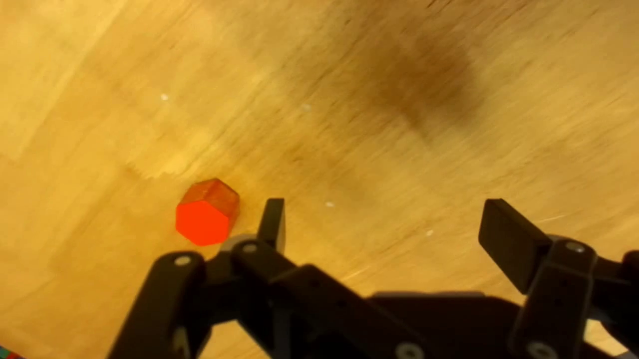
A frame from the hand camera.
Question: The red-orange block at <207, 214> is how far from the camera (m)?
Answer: around 0.237 m

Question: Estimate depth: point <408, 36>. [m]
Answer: around 0.205 m

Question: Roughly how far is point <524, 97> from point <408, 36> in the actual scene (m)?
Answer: around 0.080 m

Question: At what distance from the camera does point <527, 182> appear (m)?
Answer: around 0.245 m

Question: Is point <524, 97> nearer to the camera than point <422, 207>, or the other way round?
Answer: point <524, 97>

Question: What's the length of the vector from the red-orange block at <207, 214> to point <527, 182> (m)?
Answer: around 0.213 m

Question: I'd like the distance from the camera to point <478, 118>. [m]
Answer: around 0.226 m

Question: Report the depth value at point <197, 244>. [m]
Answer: around 0.249 m

